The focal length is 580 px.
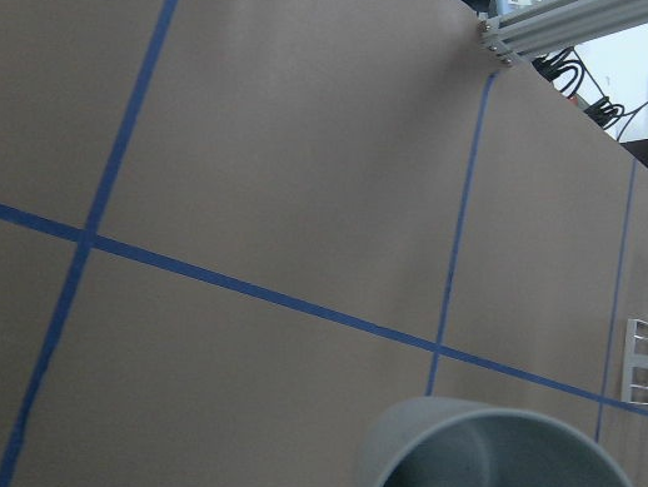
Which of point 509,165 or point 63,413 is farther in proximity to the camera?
point 509,165

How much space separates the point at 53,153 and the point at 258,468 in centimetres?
30.8

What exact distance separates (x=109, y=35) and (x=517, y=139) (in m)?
0.528

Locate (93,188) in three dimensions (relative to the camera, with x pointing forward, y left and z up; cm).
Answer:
(42.5, 16.9, 4.0)

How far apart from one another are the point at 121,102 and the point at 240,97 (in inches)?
4.15

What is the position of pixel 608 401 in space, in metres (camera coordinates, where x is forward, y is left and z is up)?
(0.898, -0.436, -0.242)

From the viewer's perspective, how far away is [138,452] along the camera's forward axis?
17.39 inches

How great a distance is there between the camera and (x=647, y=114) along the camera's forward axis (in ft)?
4.058

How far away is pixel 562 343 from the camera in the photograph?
81.8cm

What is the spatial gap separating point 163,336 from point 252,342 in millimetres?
82

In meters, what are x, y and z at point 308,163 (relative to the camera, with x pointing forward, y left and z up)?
(0.547, 0.015, 0.076)

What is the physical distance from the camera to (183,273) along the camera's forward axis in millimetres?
467

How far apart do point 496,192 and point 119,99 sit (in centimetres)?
47.4

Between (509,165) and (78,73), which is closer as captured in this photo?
(78,73)

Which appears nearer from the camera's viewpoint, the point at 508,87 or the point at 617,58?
the point at 508,87

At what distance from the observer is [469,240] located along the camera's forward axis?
0.696 m

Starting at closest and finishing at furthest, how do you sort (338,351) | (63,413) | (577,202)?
1. (63,413)
2. (338,351)
3. (577,202)

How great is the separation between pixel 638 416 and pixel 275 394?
0.727m

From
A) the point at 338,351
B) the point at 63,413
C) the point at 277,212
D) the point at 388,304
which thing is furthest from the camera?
the point at 388,304

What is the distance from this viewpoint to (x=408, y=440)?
0.224 metres

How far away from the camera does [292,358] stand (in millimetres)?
531

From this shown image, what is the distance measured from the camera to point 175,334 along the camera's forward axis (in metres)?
0.462

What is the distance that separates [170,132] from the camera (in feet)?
1.519
